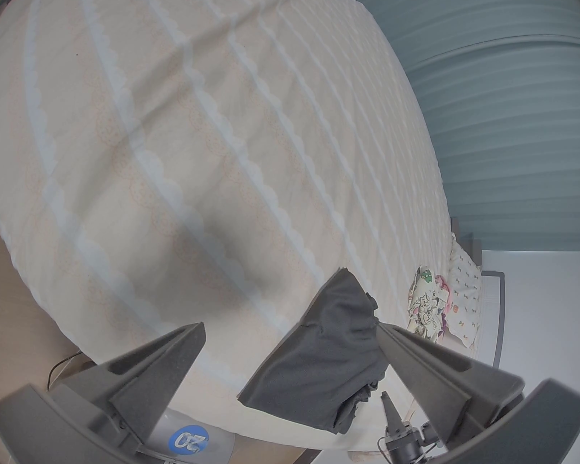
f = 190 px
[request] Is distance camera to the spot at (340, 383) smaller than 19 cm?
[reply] no
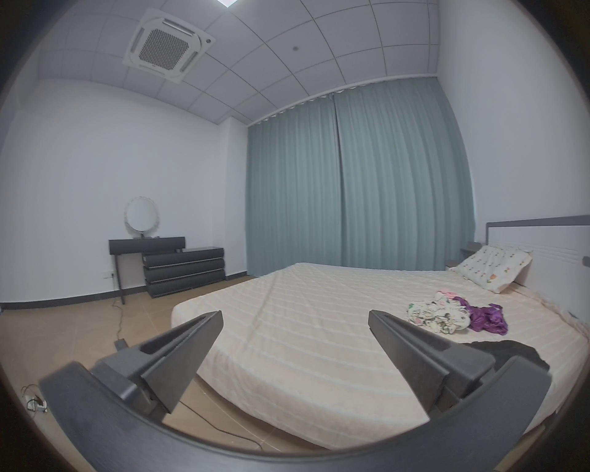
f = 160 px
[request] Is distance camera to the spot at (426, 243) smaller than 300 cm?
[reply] yes
